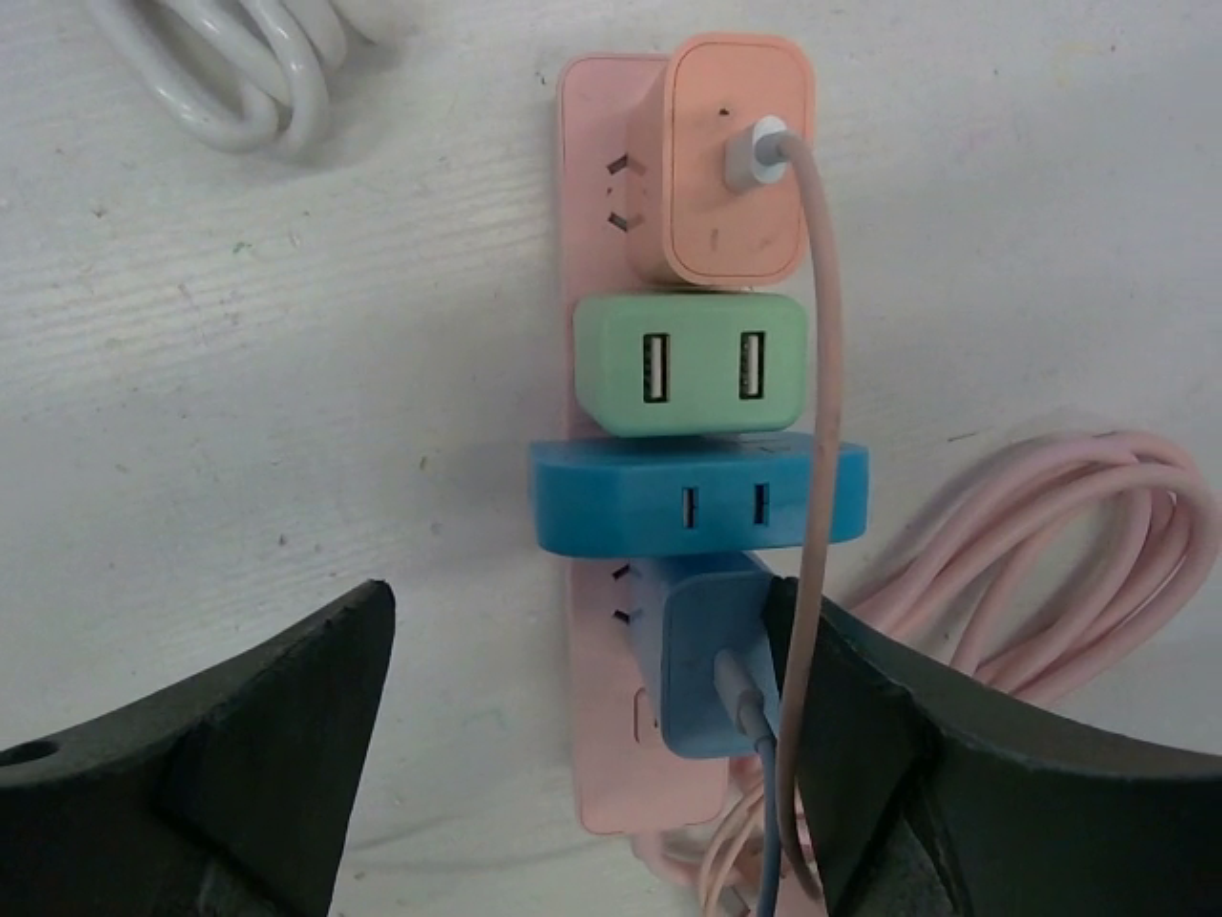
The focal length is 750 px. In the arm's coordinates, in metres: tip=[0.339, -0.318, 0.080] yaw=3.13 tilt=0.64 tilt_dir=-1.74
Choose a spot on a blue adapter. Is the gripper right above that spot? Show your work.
Blue adapter: pixel (697, 606)
Spot straight below the gripper: (563, 501)
Error right in the image ≈ 0.021 m
Error up in the image ≈ -0.002 m
Image right, in the arm's axes = (cos(yaw), sin(yaw)) = (cos(3.13), sin(3.13)) = (-1.000, 0.012)
Image up, in the arm's axes = (-sin(yaw), cos(yaw)) = (-0.012, -1.000)
Move = error right × image right + error up × image up = 0.021 × (-1.000, 0.012) + (-0.002) × (-0.012, -1.000) = (-0.021, 0.002) m
Target = tip + move = (0.339, -0.318) + (-0.021, 0.002) = (0.318, -0.316) m
Length of the move = √((-0.021)² + 0.002²) = 0.021 m
Lined up (within 0.02 m)? 0.021 ≥ 0.02, so no
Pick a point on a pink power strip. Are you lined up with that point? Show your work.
Pink power strip: pixel (634, 788)
Spot straight below the gripper: (563, 501)
Error right in the image ≈ 0.018 m
Error up in the image ≈ -0.077 m
Image right, in the arm's axes = (cos(yaw), sin(yaw)) = (cos(3.13), sin(3.13)) = (-1.000, 0.012)
Image up, in the arm's axes = (-sin(yaw), cos(yaw)) = (-0.012, -1.000)
Move = error right × image right + error up × image up = 0.018 × (-1.000, 0.012) + (-0.077) × (-0.012, -1.000) = (-0.017, 0.077) m
Target = tip + move = (0.339, -0.318) + (-0.017, 0.077) = (0.322, -0.241) m
Length of the move = √((-0.017)² + 0.077²) = 0.079 m
Lined up (within 0.02 m)? 0.079 ≥ 0.02, so no
